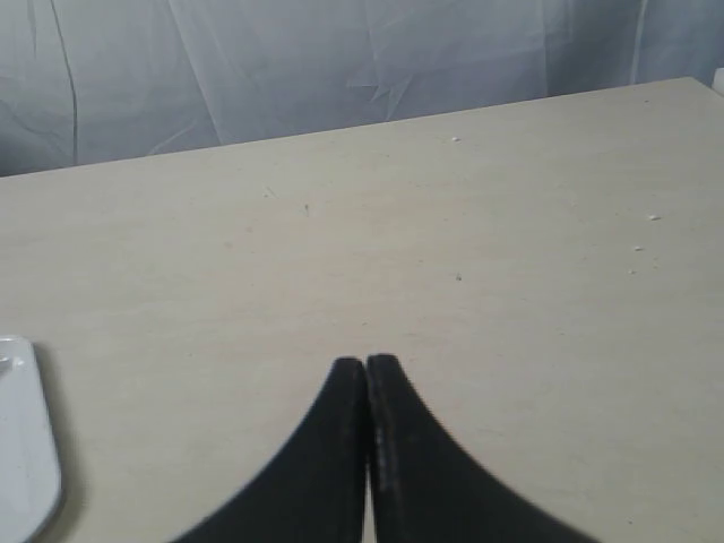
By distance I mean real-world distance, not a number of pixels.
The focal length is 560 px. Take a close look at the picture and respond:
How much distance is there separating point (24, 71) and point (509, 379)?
31.49 inches

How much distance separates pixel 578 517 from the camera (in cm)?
26.5

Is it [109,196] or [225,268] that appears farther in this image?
[109,196]

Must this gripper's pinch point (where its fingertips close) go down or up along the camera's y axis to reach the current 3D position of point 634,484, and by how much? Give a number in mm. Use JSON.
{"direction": "down", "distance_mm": 81}

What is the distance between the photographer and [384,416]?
0.09 metres

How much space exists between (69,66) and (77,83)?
0.02 meters

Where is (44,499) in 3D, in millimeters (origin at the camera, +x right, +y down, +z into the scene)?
(-175, 139, 311)

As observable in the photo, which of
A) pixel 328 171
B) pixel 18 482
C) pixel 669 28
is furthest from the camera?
pixel 669 28

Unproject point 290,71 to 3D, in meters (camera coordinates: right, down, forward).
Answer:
(-0.097, -0.246, 0.775)

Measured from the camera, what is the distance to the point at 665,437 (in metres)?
0.29

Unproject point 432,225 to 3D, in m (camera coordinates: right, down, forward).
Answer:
(0.063, -0.020, 0.488)

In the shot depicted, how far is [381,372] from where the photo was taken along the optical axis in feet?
0.35

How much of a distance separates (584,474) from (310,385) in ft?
0.54

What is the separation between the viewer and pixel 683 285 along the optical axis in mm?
381

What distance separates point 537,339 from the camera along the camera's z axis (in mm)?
360

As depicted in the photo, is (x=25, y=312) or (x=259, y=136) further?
(x=259, y=136)

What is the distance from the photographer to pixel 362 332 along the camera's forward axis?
39.0 cm

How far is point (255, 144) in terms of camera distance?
697 mm

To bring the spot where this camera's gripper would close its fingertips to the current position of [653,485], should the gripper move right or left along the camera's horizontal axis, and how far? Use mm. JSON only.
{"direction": "right", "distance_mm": 140}

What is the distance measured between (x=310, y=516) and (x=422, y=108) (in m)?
0.78

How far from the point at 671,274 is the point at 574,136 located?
9.32 inches

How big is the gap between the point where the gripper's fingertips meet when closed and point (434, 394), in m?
0.23

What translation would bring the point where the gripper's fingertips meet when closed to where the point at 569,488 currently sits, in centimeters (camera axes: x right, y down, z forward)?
(10.2, 8.4, 15.7)

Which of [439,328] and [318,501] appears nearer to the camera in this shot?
[318,501]

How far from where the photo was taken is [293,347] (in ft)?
1.27

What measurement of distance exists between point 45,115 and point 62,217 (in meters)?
0.31

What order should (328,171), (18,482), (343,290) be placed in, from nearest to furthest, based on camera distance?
(18,482), (343,290), (328,171)
